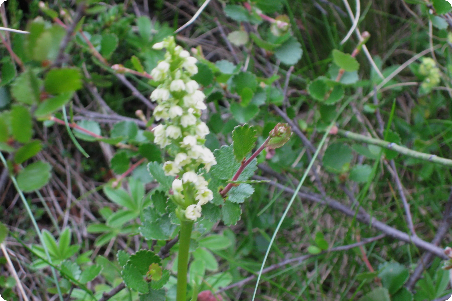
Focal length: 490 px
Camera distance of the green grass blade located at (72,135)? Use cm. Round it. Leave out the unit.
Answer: 20
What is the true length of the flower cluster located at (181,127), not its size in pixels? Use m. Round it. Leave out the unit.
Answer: 0.05
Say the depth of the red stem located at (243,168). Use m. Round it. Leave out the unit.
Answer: 0.15
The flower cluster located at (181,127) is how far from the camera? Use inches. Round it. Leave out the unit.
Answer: 5
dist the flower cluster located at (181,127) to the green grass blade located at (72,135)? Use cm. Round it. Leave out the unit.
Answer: 8
